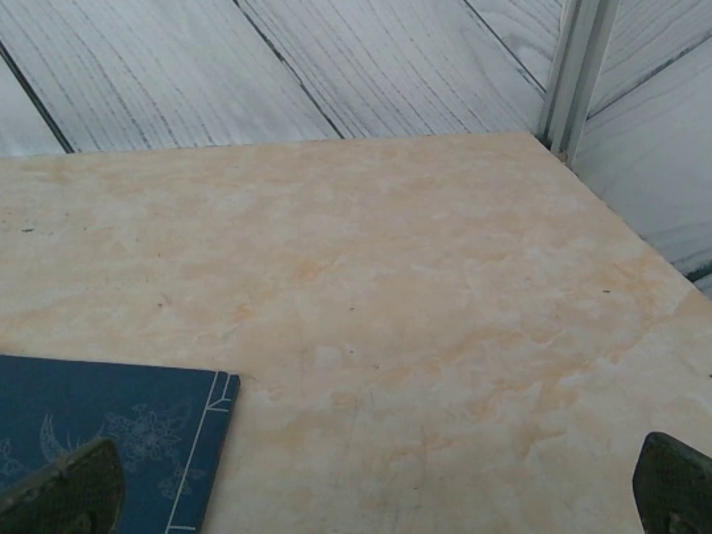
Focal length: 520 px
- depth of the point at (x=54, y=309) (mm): 268
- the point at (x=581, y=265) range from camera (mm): 302
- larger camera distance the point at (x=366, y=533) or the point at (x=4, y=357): point at (x=4, y=357)
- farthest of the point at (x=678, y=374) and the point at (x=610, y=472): point at (x=678, y=374)
